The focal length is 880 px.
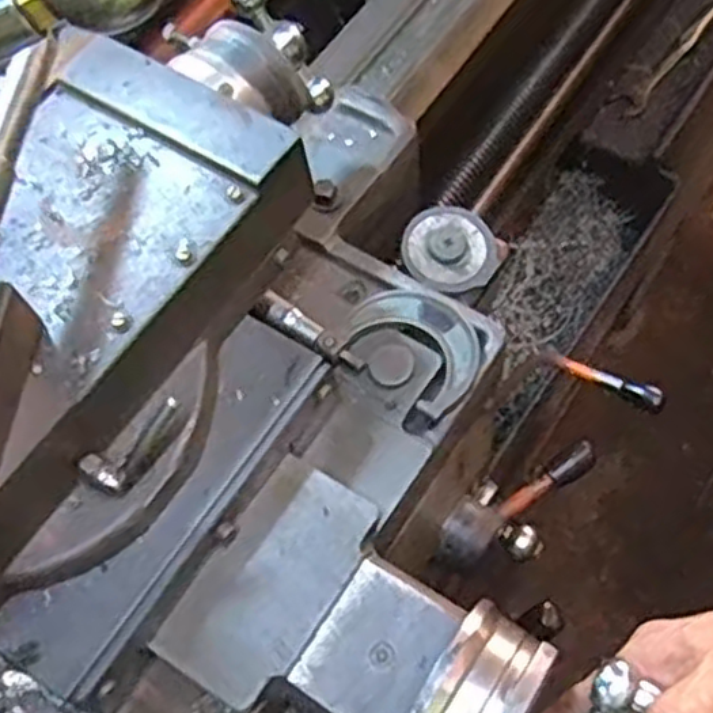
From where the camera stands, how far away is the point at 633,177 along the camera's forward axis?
1057 mm

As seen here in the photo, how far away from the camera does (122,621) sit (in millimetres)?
400

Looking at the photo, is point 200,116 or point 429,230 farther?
point 429,230

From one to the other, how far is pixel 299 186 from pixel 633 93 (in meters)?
0.766

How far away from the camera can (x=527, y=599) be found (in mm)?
1284

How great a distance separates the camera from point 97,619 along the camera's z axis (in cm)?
39.9

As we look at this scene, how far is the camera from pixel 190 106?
1.436ft

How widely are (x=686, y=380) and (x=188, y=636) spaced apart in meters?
1.224

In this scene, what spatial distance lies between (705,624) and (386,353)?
0.214 metres

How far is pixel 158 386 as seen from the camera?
0.425m

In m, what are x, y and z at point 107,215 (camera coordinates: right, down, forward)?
(-0.115, -0.066, 0.422)

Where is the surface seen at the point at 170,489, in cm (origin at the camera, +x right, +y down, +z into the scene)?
(-8.5, 6.2, 41.5)

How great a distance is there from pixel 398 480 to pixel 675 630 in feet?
0.502

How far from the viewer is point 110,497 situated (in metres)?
0.404

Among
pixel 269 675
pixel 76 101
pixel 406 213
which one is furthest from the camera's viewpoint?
pixel 406 213

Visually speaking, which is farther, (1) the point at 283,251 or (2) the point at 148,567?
(1) the point at 283,251

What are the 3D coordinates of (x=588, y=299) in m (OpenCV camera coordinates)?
(0.287, -0.070, 1.066)

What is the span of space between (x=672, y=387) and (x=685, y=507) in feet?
0.736

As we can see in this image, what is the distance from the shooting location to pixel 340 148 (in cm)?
57.1

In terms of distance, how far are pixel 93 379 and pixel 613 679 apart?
0.260m

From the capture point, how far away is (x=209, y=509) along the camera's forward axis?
16.60 inches

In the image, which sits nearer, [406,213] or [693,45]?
[406,213]

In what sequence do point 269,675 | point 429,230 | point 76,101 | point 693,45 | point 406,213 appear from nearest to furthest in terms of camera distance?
point 269,675, point 76,101, point 429,230, point 406,213, point 693,45
